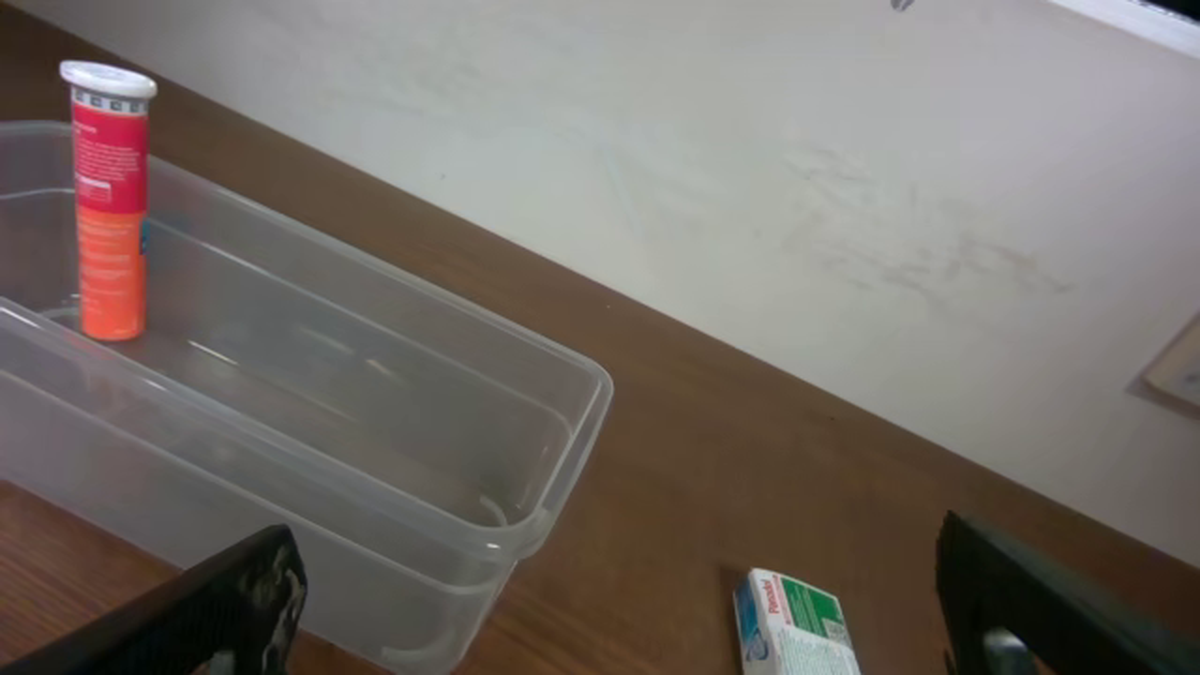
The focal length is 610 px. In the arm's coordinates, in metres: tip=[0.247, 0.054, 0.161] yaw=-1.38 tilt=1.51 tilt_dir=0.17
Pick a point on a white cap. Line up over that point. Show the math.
White cap: at (109, 81)
Spot straight below the gripper: below the picture
Offset right in the picture: about -0.223 m
Offset up in the picture: about 0.221 m
Picture right, in the arm's axes = (cos(yaw), sin(yaw)) = (cos(-1.38), sin(-1.38)) = (0.190, -0.982)
Picture up, in the arm's axes = (-sin(yaw), cos(yaw)) = (0.982, 0.190)
Move = offset right * picture right + offset up * picture up = -0.223 * (0.190, -0.982) + 0.221 * (0.982, 0.190) = (0.175, 0.261) m
New position = tip + move = (0.247, 0.054) + (0.175, 0.261) = (0.422, 0.315) m
Distance to move = sqrt(0.175^2 + 0.261^2) = 0.314 m
Lined up before moving (within 0.02 m)? 0.314 >= 0.02, so no
